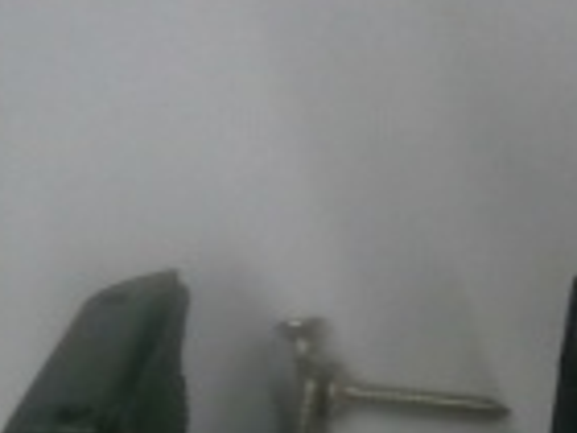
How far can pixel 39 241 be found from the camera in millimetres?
127

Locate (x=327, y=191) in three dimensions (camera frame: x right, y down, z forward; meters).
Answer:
(0.006, -0.003, 0.129)

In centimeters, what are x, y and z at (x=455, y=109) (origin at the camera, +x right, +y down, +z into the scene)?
(2.4, -1.5, 13.2)

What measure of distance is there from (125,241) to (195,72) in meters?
0.03

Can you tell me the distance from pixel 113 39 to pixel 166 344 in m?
0.06

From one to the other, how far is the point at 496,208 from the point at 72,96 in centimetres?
6.4

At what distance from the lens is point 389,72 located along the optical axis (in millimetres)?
134

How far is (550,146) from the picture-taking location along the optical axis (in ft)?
0.43

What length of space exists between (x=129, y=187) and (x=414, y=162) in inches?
1.61

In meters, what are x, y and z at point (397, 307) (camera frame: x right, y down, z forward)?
(0.015, 0.013, 0.123)

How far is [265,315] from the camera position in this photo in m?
0.12

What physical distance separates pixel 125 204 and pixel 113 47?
0.03m

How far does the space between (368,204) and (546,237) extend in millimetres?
25

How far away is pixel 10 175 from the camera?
0.13m

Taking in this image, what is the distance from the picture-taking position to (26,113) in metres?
0.13

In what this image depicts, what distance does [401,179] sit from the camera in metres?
0.13

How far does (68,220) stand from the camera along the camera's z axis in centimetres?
12.8

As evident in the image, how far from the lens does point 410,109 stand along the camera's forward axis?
132 millimetres
